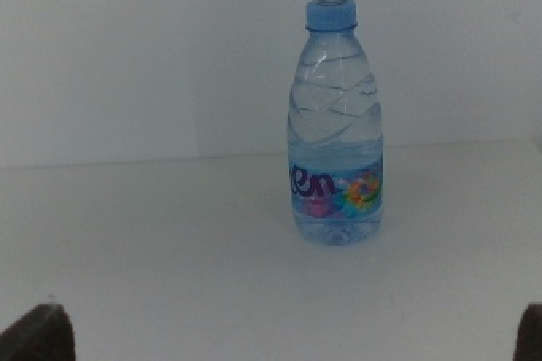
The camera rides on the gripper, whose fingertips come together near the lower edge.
| axial distance tip to the bottle @ (336, 113) | 35 centimeters |
| the bottle @ (336, 113) left-right relation to gripper | Right |
